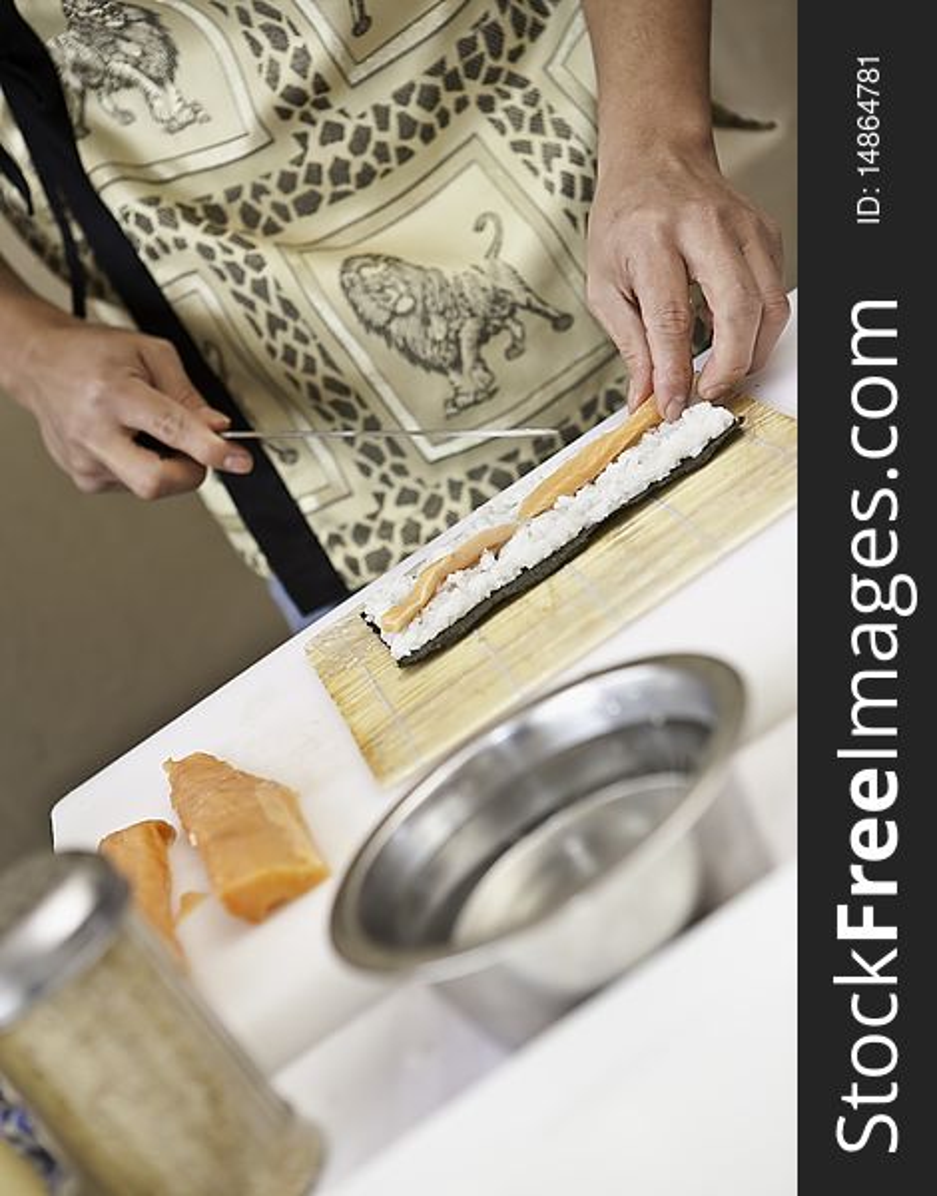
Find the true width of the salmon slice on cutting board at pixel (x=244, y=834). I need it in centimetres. about 5.4 cm
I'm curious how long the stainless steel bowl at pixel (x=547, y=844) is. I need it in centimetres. about 19.2 cm
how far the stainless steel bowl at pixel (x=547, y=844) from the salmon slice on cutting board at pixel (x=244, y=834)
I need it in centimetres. about 19.5 cm
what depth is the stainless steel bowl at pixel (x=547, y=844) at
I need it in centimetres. about 102.8 cm
